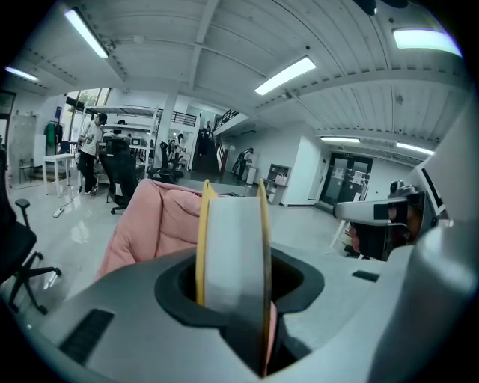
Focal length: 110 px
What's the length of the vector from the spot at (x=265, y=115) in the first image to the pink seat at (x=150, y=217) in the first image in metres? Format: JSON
{"result_m": 3.99}
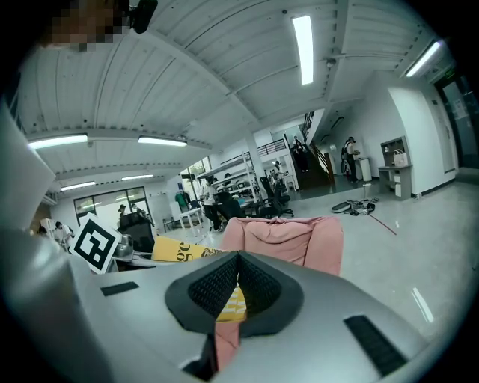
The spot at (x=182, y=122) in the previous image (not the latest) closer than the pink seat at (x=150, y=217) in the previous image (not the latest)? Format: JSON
{"result": false}
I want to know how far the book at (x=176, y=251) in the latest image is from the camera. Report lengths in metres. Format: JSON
{"result_m": 0.17}
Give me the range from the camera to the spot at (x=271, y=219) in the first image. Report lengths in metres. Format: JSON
{"result_m": 2.53}
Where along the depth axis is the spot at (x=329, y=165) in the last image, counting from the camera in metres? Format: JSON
{"result_m": 3.57}
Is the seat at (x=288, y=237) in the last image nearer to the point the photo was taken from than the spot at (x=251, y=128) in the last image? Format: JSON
{"result": true}
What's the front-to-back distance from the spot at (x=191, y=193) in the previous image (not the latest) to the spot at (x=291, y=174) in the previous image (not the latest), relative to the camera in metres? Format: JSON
{"result_m": 2.81}
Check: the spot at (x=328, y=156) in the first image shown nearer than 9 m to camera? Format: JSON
{"result": true}
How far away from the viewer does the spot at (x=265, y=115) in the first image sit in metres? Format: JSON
{"result_m": 3.23}
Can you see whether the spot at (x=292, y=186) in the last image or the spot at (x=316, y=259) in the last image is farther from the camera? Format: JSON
{"result": "spot at (x=292, y=186) in the last image"}
